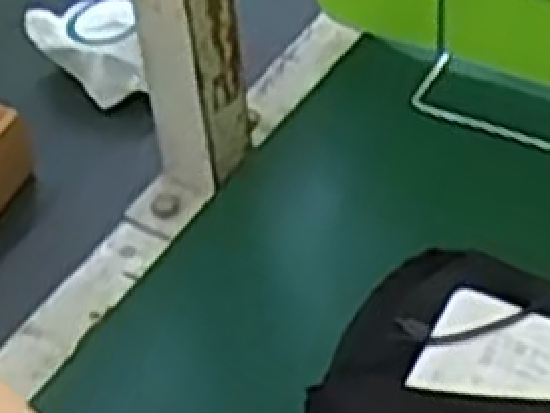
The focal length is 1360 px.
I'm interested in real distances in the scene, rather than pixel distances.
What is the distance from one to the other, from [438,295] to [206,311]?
0.469ft

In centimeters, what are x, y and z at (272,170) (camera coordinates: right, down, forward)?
(-0.1, -2.3, 84.1)

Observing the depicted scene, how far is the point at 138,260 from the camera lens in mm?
782

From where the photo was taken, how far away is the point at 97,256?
0.786m

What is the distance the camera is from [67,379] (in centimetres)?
71.6

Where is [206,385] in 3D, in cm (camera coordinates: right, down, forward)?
(-3.6, 9.5, 71.7)

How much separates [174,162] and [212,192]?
0.029m

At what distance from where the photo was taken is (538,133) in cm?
81.2

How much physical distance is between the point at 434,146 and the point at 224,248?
0.488 ft

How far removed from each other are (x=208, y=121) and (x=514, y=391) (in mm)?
242

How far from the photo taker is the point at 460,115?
0.829 meters

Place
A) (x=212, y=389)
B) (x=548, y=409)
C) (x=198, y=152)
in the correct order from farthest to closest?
(x=198, y=152) → (x=212, y=389) → (x=548, y=409)

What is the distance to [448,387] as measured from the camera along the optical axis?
0.652 m

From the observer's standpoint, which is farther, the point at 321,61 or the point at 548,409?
the point at 321,61

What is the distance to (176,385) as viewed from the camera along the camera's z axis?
2.332 ft

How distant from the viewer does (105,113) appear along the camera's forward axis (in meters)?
0.880

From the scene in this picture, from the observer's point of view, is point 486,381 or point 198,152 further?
point 198,152

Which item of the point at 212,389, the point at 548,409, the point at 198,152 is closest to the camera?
the point at 548,409

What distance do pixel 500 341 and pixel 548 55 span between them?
225mm

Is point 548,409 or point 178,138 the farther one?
point 178,138

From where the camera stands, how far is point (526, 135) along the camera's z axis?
0.816 m

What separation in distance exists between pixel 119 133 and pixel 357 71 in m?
0.159

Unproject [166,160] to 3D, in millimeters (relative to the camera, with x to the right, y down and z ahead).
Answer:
(-65, -28, 812)
